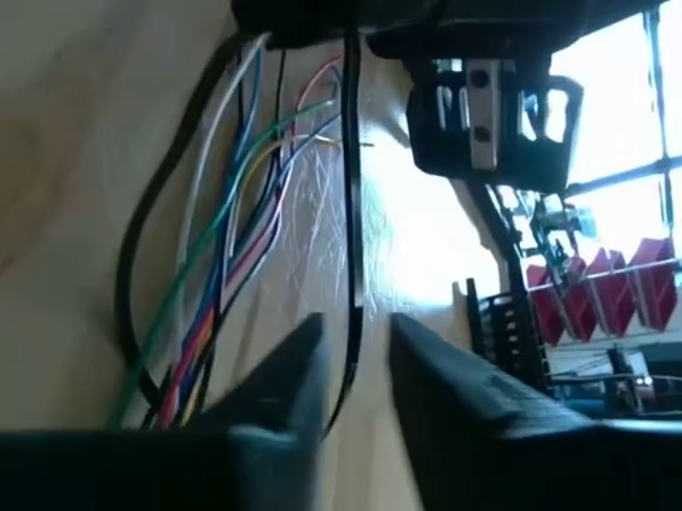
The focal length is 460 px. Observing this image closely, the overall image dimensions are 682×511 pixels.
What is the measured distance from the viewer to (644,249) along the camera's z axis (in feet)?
11.211

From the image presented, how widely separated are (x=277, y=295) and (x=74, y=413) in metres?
0.092

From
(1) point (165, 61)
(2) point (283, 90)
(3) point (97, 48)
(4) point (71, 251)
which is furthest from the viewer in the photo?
(2) point (283, 90)

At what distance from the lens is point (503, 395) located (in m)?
0.067

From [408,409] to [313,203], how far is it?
0.514ft

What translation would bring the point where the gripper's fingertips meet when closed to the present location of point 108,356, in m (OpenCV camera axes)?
(-0.066, 0.008, 0.007)

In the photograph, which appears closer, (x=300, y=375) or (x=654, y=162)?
(x=300, y=375)

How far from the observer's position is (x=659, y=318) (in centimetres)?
341.0

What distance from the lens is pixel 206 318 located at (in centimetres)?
15.1

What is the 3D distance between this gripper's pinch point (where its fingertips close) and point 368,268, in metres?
0.161

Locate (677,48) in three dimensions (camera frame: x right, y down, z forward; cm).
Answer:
(204.5, -126.1, 288.1)

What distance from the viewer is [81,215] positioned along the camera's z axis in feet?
0.393

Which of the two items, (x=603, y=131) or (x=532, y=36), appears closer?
(x=532, y=36)

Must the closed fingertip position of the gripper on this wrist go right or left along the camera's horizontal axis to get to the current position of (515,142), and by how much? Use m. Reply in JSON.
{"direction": "right", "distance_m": 0.054}

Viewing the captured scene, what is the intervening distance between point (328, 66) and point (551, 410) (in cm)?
27.1

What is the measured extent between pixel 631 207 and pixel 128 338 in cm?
386.6

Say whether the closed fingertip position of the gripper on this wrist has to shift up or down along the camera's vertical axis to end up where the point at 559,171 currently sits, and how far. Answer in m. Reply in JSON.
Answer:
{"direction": "up", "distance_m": 0.047}

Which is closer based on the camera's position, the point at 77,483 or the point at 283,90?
the point at 77,483

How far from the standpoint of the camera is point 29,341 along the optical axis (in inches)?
3.98

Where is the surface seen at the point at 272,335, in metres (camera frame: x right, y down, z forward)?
(-0.027, 0.031, 0.178)

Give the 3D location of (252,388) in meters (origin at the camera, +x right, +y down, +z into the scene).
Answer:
(-0.013, 0.019, 0.066)

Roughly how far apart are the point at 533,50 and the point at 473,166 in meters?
0.046

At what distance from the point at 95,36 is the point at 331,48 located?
19.0cm

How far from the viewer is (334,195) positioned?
25.5 cm

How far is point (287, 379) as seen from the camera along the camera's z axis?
69 mm

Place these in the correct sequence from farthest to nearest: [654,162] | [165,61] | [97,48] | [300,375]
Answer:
[654,162] > [165,61] > [97,48] > [300,375]

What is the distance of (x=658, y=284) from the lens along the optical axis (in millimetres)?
3357
